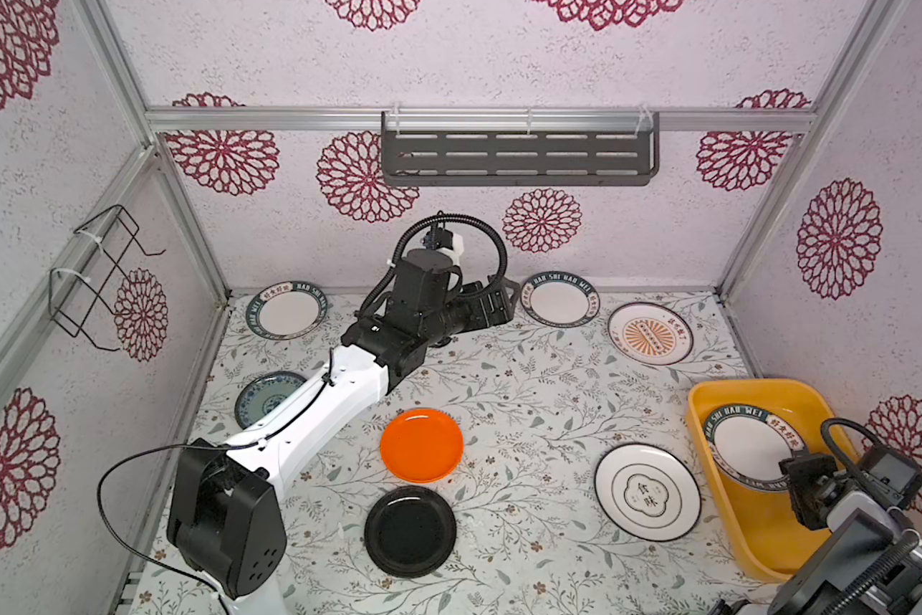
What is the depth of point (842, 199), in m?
0.927
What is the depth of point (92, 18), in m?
0.807
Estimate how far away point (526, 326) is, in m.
1.184
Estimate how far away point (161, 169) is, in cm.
99.8
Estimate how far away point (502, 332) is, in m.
1.171
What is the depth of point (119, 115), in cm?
91.5
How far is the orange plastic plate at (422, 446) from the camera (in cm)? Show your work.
Opposite edges: (394, 417), (451, 474)
True size ≈ 14.8 cm
Apparent size = √((451 - 394)² + (474 - 417)²) = 81 px
Focal length ≈ 530 px
Distance = focal length · true size / apparent size = 530 · 14.8 / 81 = 96.8 cm
